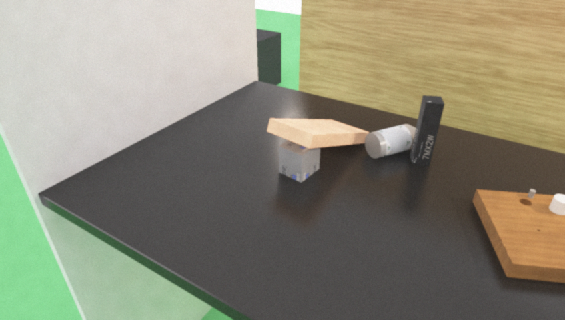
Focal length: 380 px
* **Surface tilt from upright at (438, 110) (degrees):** 0 deg
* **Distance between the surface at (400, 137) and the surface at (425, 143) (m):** 0.056 metres
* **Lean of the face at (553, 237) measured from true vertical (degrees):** 90 deg
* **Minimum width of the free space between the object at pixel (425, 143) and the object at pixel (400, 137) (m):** 0.006 metres
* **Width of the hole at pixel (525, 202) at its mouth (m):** 0.020 metres
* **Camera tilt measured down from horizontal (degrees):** 32 deg
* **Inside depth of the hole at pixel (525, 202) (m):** 0.011 metres
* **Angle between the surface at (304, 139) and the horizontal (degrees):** 68 deg
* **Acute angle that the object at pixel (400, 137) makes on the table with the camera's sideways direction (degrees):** 25 deg
